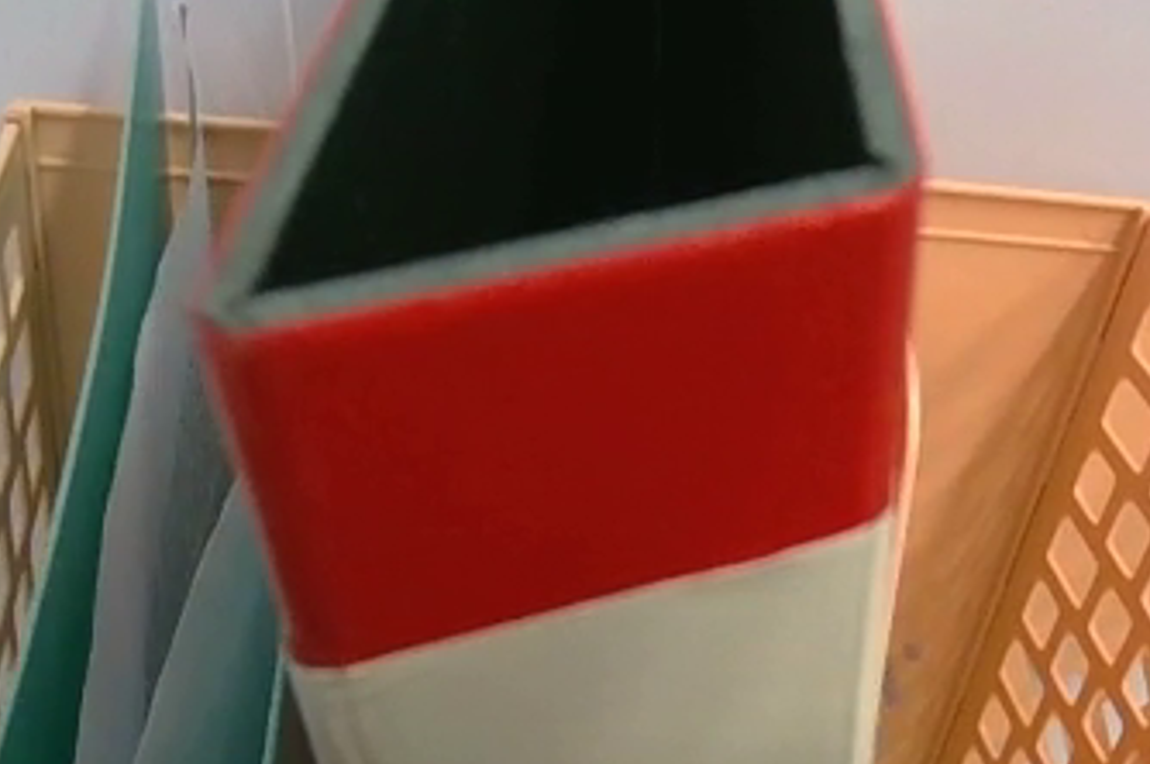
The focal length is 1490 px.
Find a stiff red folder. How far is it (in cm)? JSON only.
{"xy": [556, 304], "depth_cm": 4.6}
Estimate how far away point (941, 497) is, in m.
0.378
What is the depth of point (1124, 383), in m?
0.341
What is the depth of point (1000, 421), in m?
0.363
